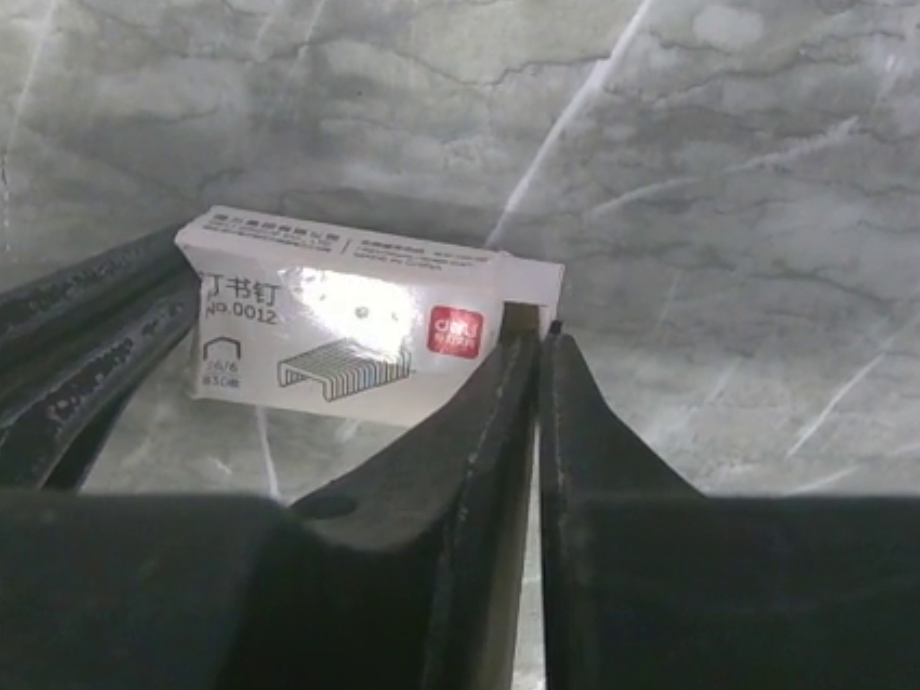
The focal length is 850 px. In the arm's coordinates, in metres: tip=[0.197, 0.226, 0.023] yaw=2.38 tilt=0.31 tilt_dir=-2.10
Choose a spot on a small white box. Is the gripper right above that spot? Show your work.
Small white box: pixel (325, 319)
Where the gripper would land: (546, 311)
Error right in the image ~ -0.034 m
Error up in the image ~ 0.011 m
Image right, in the arm's axes = (cos(yaw), sin(yaw)) = (cos(2.38), sin(2.38)) = (-0.724, 0.690)
Image up, in the arm's axes = (-sin(yaw), cos(yaw)) = (-0.690, -0.724)
Move = error right * image right + error up * image up = -0.034 * (-0.724, 0.690) + 0.011 * (-0.690, -0.724) = (0.017, -0.031) m
Goal = tip + move = (0.197, 0.226) + (0.017, -0.031) = (0.214, 0.195) m
Length of the move = sqrt(0.017**2 + (-0.031)**2) = 0.035 m
Lined up (within 0.02 m)? 0.035 >= 0.02, so no
